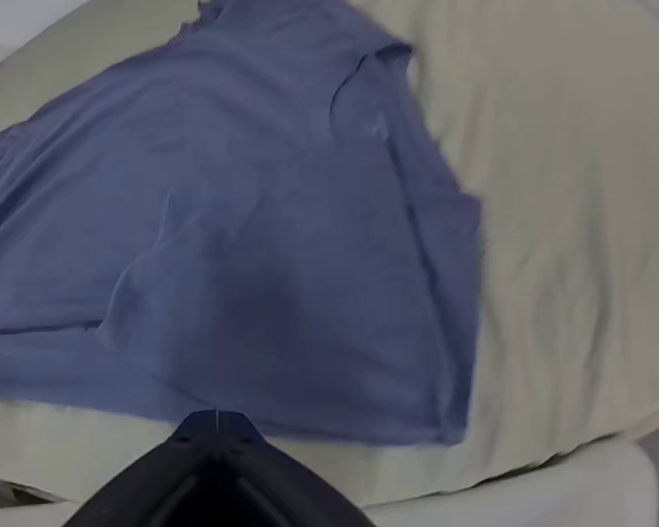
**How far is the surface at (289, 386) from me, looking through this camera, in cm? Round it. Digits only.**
21

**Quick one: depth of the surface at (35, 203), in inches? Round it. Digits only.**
13

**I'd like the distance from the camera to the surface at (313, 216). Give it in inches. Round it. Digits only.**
10

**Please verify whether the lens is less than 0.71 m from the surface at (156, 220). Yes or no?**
Yes

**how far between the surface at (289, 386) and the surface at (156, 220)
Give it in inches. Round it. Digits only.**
7

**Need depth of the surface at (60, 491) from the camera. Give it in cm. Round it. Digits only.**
19

